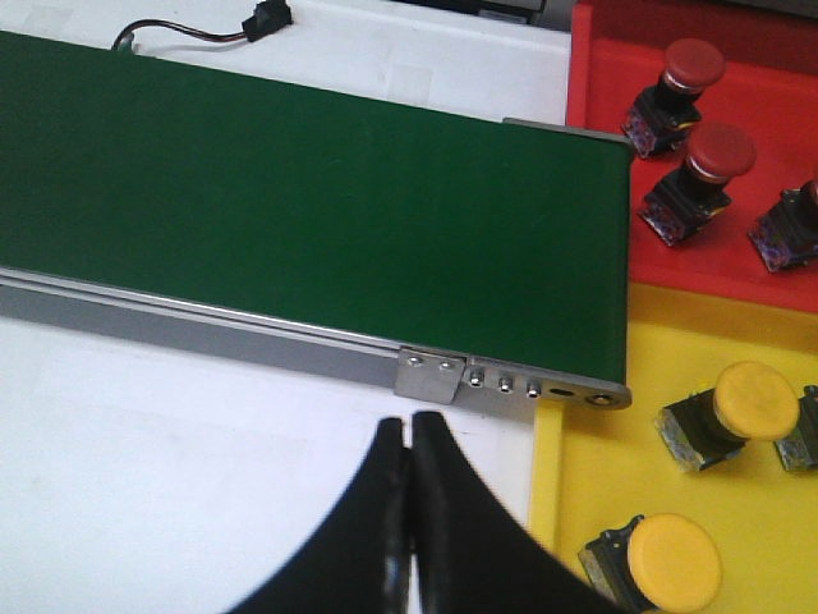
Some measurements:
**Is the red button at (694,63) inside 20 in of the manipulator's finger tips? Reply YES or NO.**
YES

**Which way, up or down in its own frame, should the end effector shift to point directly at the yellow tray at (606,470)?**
Down

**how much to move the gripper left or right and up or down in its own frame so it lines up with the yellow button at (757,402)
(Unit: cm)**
16 cm to the right and 8 cm down

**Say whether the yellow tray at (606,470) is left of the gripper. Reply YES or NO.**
NO

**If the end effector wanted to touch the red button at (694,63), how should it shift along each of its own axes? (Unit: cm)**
18 cm to the right, 7 cm up and 31 cm forward

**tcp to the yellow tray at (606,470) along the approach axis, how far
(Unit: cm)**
Approximately 19 cm

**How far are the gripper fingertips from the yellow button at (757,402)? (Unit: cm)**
Approximately 23 cm

